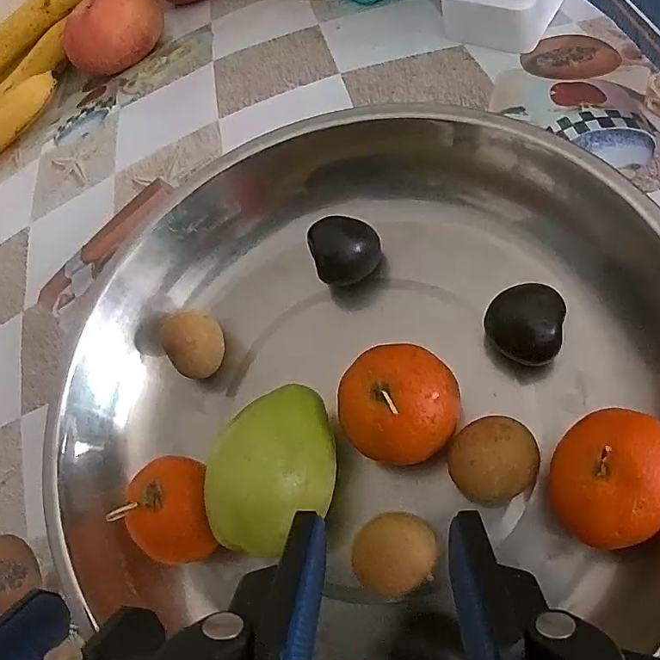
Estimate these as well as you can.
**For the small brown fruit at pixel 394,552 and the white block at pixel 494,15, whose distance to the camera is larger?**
The more distant is the white block.

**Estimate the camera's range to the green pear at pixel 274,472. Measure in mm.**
About 146 mm from the camera.

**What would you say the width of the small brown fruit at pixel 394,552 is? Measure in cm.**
About 2.3 cm across.

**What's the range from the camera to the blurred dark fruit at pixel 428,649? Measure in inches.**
6.0 in from the camera.

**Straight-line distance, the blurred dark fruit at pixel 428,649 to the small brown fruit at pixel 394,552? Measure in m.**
That's roughly 0.051 m.

